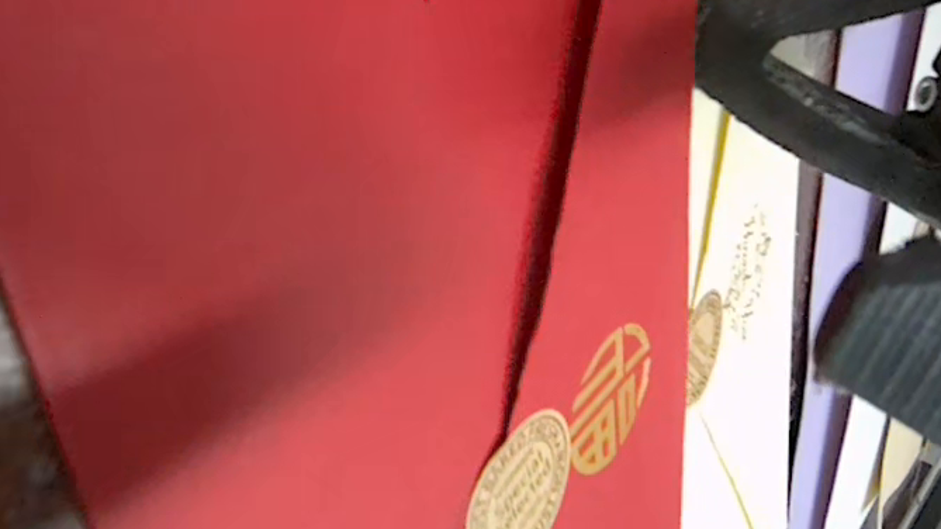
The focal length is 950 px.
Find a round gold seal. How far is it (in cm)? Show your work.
Pixel: (712, 306)
Opposite edges: (700, 396), (709, 291)
Size in the image = √((709 − 700)² + (396 − 291)²) = 105 px
True size ≈ 2.3 cm
Distance = focal length × true size / size in the image = 950 × 2.3 / 105 = 20.8 cm
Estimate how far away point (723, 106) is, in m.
0.164
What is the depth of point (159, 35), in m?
0.083
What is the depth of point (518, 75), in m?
0.124
